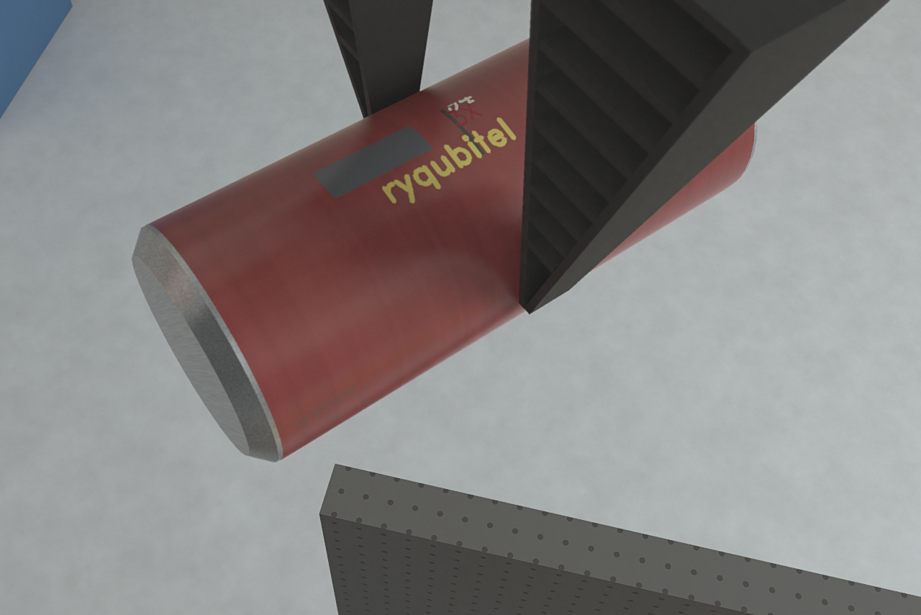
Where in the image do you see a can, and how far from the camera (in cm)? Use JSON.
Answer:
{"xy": [361, 258], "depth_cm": 18.6}

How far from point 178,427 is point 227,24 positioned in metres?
0.936

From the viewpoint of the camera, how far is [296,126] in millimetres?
1992

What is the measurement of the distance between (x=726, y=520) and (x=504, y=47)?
1088 mm

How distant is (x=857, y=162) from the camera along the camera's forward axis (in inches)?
79.11

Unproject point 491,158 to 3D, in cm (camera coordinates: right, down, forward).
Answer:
(0.6, -2.9, 19.8)

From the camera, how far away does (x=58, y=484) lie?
1.571 meters

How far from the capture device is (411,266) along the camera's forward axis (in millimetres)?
190

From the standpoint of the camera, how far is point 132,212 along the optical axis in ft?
6.101

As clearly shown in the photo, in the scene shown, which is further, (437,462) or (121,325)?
(121,325)

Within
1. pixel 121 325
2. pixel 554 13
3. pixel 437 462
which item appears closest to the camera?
pixel 554 13

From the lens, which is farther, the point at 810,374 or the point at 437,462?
the point at 810,374

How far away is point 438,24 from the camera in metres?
2.169

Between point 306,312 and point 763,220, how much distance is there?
1.846m

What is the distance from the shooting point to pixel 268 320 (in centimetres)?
17.9

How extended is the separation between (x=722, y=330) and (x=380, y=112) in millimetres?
1643

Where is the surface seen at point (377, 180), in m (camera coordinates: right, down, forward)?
(-0.016, -0.024, 0.192)

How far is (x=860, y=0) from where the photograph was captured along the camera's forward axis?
114 millimetres
